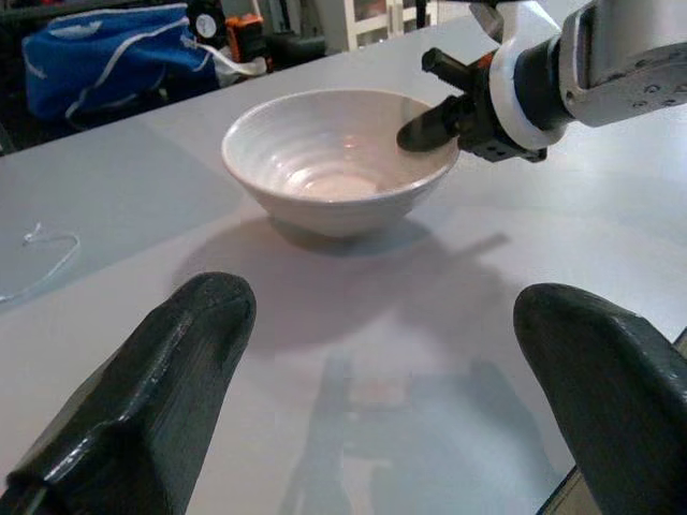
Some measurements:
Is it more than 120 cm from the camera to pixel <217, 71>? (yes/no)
no
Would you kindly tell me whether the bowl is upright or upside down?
It's upright.
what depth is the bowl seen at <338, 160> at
around 37.0 cm
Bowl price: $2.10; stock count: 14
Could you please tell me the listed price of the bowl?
$2.10
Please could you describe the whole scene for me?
A white bowl is at the centre of the view over a smooth, pale table, with a robot arm's gripper at its right rim and shadows on the surface below. Two dark gripper fingers reach in from the lower left and lower right, and a thin white string lies on the table at the left. In the background there is a blue fabric bag or cloth item among some clutter.
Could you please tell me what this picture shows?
A robot gripper is holding the rim of a white bowl above a pale tabletop, with two dark gripper fingers in the foreground.
